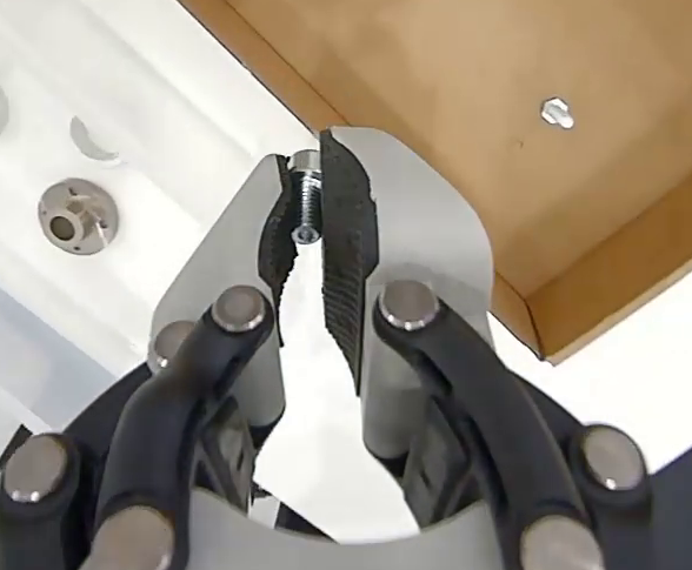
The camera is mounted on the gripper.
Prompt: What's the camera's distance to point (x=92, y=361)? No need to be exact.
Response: 45 centimeters or so.

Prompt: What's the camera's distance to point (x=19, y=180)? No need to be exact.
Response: 39 centimeters or so.

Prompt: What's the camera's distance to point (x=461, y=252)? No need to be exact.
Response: 10 centimeters or so.

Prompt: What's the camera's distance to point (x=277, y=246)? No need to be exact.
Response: 11 centimeters or so.

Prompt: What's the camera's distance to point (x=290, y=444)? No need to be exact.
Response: 48 centimeters or so.

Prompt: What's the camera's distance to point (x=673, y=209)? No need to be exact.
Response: 32 centimeters or so.

